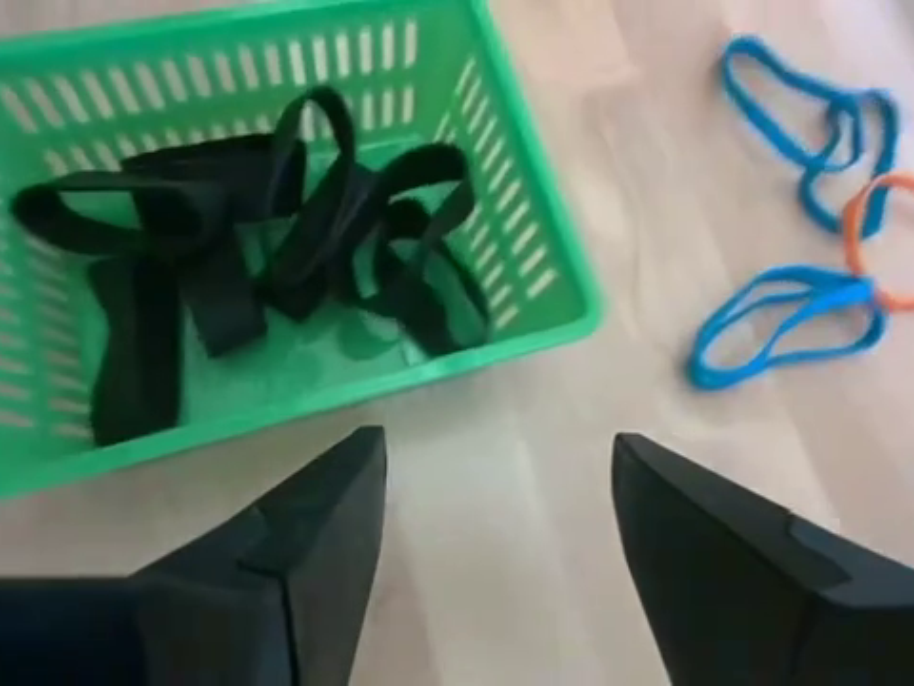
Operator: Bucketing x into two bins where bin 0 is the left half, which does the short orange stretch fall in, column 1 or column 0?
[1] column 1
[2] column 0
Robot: 1
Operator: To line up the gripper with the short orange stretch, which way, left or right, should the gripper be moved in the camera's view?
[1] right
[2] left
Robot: 1
